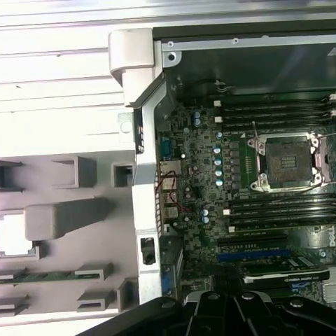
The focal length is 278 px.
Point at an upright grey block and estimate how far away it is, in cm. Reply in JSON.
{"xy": [66, 218], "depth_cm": 24.7}
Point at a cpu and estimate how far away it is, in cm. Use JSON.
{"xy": [13, 236], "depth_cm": 34.6}
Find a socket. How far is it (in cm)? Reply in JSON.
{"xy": [288, 163], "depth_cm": 35.7}
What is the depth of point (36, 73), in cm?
37.6
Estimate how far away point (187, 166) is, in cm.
35.6
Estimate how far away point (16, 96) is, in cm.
37.4
